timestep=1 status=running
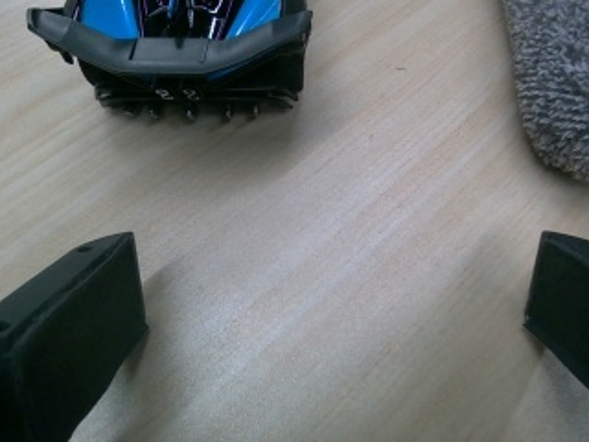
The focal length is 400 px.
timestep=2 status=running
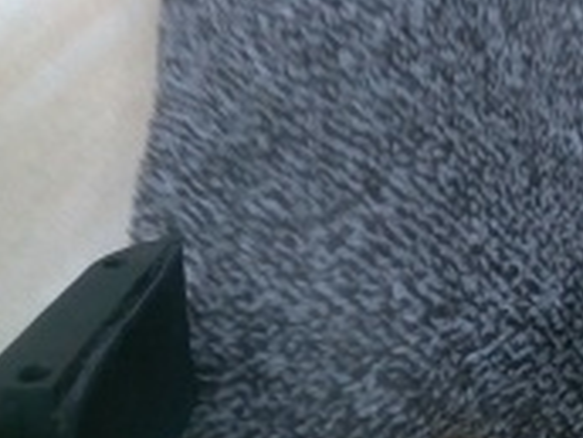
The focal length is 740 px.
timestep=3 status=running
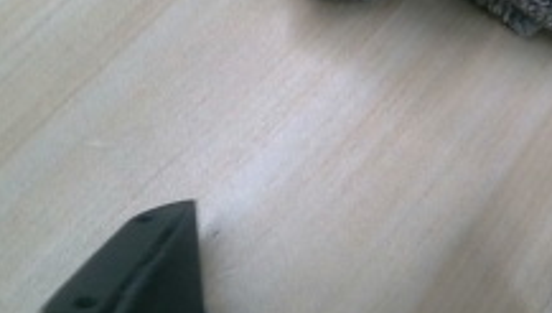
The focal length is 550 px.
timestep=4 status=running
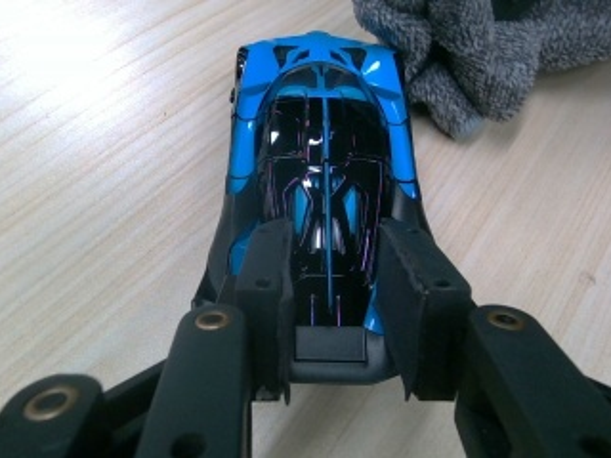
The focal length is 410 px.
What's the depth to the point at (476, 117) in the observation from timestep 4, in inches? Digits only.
6.8
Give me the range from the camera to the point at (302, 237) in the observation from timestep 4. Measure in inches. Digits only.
3.8
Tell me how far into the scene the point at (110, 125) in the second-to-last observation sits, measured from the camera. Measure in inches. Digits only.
4.7
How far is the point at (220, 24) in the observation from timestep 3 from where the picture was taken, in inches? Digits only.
5.1
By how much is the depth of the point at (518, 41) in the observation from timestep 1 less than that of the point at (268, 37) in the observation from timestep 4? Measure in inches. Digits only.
2.9
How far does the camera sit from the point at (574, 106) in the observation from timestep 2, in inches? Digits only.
4.9
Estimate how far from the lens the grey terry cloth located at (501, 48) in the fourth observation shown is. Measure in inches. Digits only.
6.3
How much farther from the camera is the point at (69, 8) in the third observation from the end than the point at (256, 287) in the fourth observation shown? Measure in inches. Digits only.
3.5
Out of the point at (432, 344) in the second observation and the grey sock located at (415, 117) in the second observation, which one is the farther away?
grey sock located at (415, 117) in the second observation
